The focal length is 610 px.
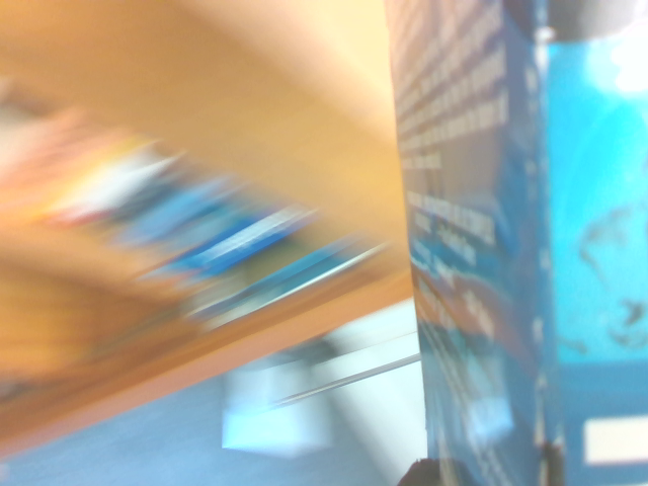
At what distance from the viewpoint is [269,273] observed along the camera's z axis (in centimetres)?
45.1

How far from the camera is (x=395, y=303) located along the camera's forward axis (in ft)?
1.323

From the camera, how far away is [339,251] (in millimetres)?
417
